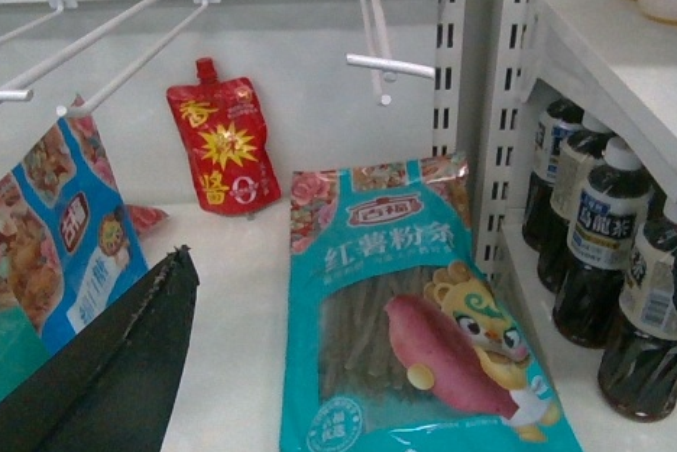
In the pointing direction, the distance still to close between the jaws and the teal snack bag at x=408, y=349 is 21.8 centimeters.
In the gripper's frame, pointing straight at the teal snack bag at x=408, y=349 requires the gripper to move down.
